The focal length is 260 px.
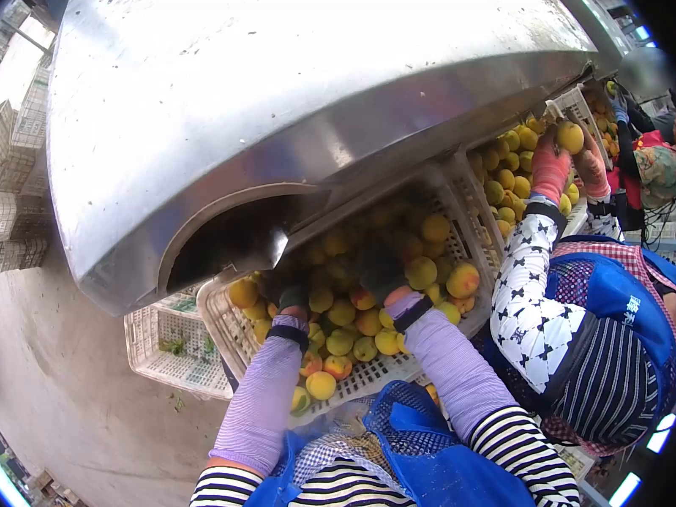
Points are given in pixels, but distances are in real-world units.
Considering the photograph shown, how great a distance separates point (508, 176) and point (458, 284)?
0.451 meters

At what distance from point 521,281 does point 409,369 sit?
273 mm

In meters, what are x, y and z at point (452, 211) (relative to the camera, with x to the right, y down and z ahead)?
(0.235, -0.085, 0.489)

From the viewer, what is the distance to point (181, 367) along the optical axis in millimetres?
977

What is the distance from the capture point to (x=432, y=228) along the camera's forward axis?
51.6cm

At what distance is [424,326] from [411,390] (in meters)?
0.157

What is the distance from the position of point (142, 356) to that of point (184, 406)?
0.825 metres

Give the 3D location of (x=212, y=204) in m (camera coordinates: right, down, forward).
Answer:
(-0.068, -0.027, 0.128)

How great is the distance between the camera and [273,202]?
322 millimetres

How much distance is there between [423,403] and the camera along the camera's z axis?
39.9 centimetres

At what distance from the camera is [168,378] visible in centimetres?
86.0

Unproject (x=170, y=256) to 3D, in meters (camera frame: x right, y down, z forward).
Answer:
(-0.100, 0.002, 0.131)

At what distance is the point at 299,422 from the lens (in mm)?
466

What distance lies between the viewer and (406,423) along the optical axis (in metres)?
0.307

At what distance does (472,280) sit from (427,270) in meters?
0.096

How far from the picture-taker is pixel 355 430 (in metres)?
0.313

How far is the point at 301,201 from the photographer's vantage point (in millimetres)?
330

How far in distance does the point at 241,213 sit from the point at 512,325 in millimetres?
393
